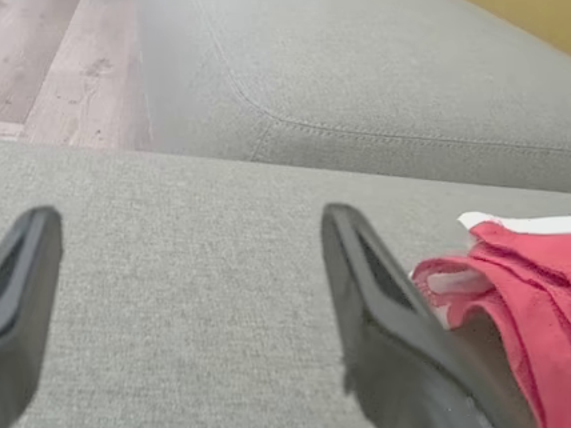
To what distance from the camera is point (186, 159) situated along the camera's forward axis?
393 mm

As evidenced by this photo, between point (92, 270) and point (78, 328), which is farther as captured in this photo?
point (92, 270)

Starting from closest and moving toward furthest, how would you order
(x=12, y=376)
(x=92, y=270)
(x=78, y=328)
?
(x=12, y=376) → (x=78, y=328) → (x=92, y=270)

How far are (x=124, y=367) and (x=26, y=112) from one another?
43.31 inches

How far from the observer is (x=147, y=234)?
295 mm

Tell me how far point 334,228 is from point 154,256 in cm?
18.7

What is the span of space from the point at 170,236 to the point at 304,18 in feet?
1.800

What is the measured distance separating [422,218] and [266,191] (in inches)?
3.40

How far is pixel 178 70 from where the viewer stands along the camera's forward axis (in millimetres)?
816

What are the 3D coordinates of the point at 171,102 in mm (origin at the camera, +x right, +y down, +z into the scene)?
(-143, -141, 806)

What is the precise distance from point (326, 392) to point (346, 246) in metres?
0.146

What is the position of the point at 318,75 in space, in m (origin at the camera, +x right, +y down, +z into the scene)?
(0.031, -0.135, 0.642)

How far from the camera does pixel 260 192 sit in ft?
1.199

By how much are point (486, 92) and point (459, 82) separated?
0.028 meters

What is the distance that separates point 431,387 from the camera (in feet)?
0.257

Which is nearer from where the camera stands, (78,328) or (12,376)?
(12,376)

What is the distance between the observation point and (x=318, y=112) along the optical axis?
603 mm

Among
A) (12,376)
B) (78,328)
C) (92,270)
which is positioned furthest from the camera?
(92,270)

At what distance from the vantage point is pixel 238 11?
2.644ft

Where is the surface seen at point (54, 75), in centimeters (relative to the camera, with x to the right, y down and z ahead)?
(-51.1, -30.7, 138.1)

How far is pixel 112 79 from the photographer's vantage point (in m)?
1.431

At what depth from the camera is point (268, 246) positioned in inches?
12.18
